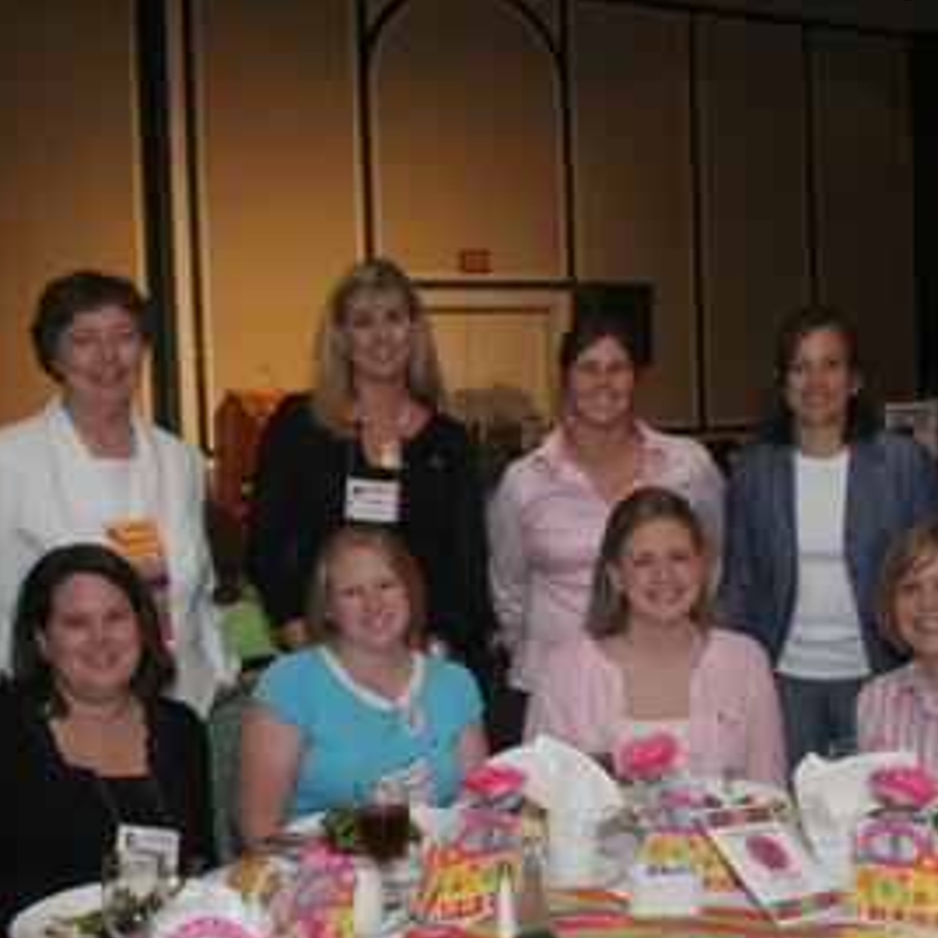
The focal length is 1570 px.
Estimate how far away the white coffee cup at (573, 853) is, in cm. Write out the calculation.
Endpoints: (573, 812), (573, 887)
Real span ≈ 11.1 cm
Span in pixels = 887 − 812 = 75 px
Depth = focal length × real span ÷ span in pixels = 1570 × 11.1 ÷ 75 = 232.4 cm
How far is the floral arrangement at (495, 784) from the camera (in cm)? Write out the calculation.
Endpoints: (458, 785), (526, 784)
Real span ≈ 10.1 cm
Span in pixels = √((526 − 458)² + (785 − 784)²) = 68 px
Depth = focal length × real span ÷ span in pixels = 1570 × 10.1 ÷ 68 = 233.2 cm
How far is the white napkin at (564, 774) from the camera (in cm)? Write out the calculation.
Endpoints: (520, 744), (610, 817)
Real span ≈ 17.7 cm
Span in pixels = √((610 − 520)² + (817 − 744)²) = 116 px
Depth = focal length × real span ÷ span in pixels = 1570 × 17.7 ÷ 116 = 239.6 cm
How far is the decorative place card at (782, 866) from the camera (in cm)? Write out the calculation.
Endpoints: (704, 829), (840, 913)
Real span ≈ 22.7 cm
Span in pixels = √((840 − 704)² + (913 − 829)²) = 160 px
Depth = focal length × real span ÷ span in pixels = 1570 × 22.7 ÷ 160 = 222.7 cm
